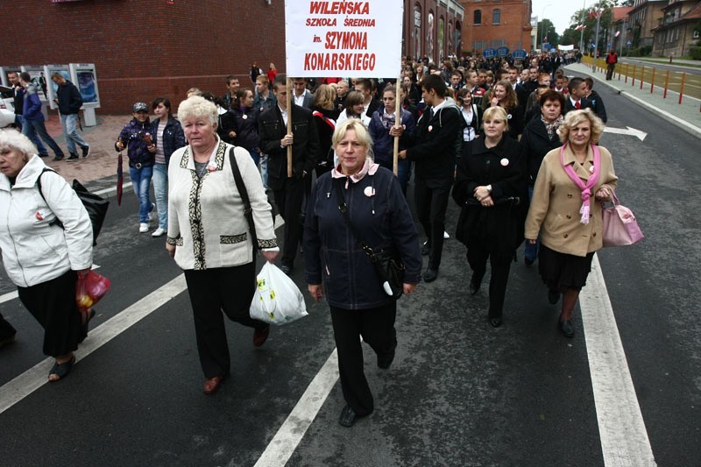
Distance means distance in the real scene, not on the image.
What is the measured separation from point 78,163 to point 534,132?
34.8ft

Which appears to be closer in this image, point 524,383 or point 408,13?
point 524,383

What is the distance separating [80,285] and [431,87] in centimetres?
384

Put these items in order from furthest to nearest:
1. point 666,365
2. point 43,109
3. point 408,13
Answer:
point 408,13
point 43,109
point 666,365

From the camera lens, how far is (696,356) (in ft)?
13.7

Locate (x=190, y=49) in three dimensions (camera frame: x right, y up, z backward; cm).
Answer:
(-596, 686, -1988)

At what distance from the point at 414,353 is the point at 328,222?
1.69 m

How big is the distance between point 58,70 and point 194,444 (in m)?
17.9

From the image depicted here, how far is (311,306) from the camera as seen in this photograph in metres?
5.27

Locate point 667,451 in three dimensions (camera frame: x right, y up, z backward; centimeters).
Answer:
(187, -129, -315)

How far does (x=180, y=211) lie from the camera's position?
11.7ft

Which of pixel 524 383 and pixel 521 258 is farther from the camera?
pixel 521 258

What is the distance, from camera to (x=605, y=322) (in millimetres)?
4773

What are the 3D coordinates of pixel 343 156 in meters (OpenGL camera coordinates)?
(-0.04, 0.45, -3.12)

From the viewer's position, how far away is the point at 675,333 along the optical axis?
452cm

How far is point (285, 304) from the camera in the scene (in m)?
3.63

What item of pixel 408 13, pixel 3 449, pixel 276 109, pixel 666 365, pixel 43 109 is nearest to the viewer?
pixel 3 449

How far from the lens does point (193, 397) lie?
3.81 m

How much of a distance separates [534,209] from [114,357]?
12.2ft

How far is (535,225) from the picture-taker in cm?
453

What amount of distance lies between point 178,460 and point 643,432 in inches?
113

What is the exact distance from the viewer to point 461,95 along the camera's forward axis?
8.43 m

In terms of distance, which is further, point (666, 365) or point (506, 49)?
point (506, 49)
